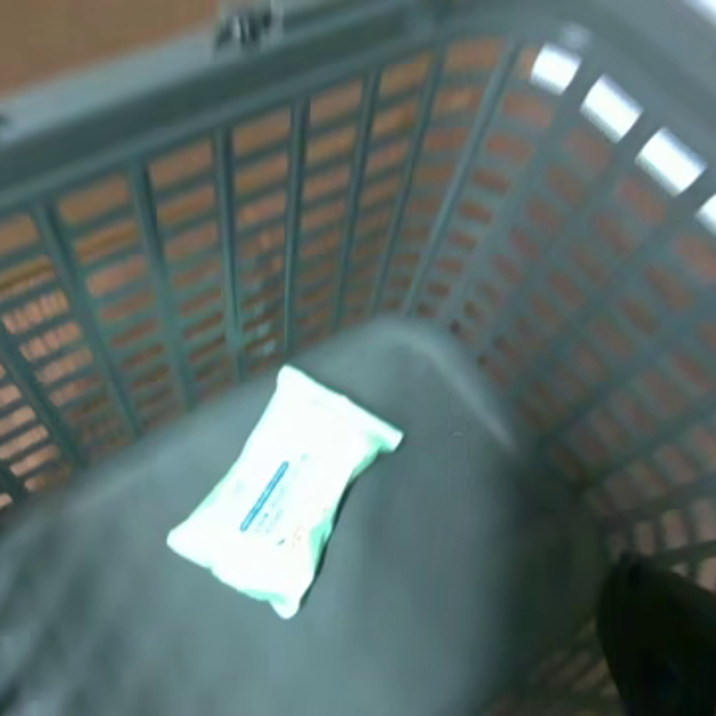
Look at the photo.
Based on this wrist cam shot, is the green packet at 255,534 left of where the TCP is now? Yes.
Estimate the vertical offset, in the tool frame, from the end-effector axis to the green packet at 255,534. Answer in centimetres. down: 17.8
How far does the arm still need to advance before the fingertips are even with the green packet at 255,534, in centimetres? 21.5
